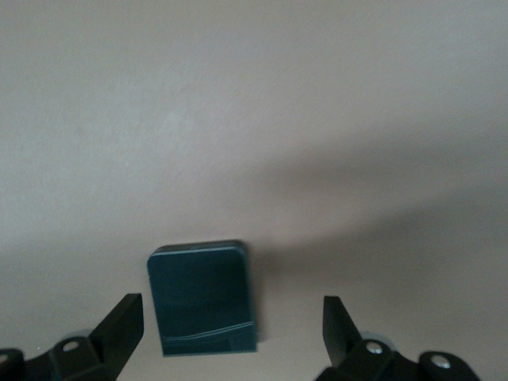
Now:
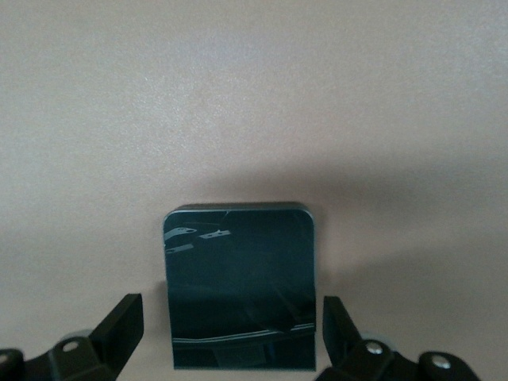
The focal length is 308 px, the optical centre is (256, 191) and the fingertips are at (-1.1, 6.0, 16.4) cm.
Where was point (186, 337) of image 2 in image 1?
[172, 336]
